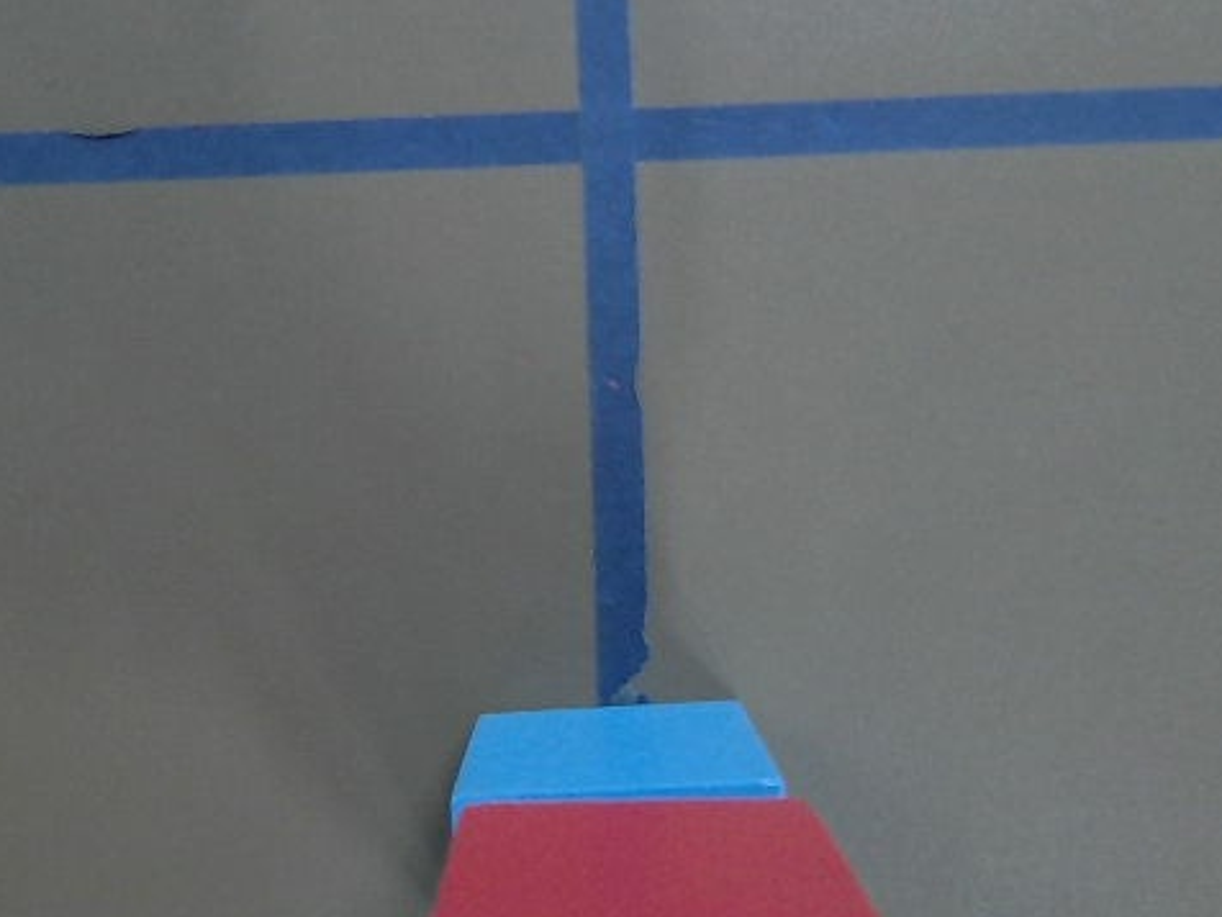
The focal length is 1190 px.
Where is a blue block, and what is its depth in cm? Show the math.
Location: (702, 748)
Opposite edges: (461, 769), (763, 745)
Apparent size = sqrt((763 - 461)**2 + (769 - 745)**2) = 303 px
Actual size ~ 4.9 cm
Depth = focal length * actual size / apparent size = 1190 * 4.9 / 303 = 19.2 cm
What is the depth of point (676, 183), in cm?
22.6
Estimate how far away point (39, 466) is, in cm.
22.9
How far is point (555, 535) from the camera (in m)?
0.227
